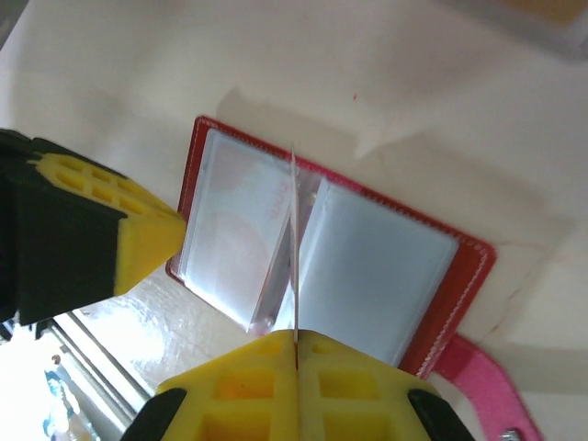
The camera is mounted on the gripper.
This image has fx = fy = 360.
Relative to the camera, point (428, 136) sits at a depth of 0.139 metres.
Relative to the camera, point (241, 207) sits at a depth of 0.184 metres.
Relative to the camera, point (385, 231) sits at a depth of 0.144 metres.
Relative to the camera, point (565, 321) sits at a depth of 0.126 metres.
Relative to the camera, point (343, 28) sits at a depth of 0.149 metres.
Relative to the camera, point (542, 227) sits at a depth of 0.125 metres.
